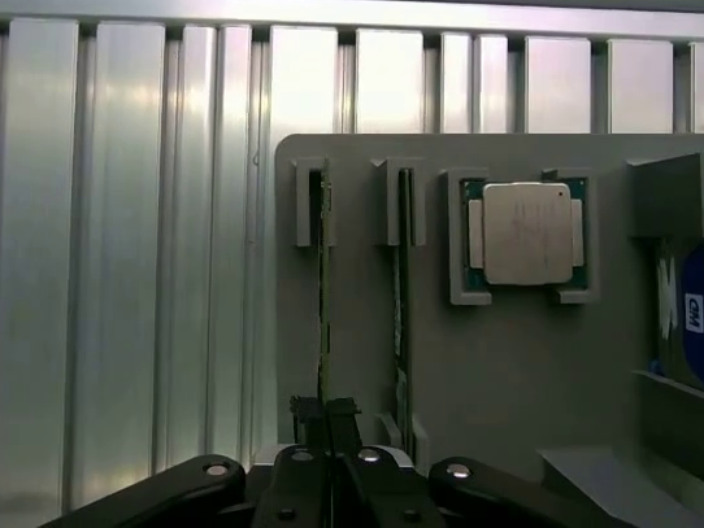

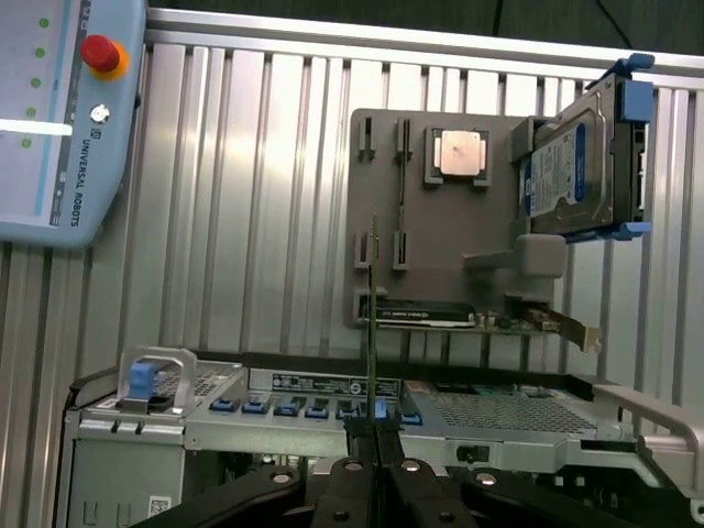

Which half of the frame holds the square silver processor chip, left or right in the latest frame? right
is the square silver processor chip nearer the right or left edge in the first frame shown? right
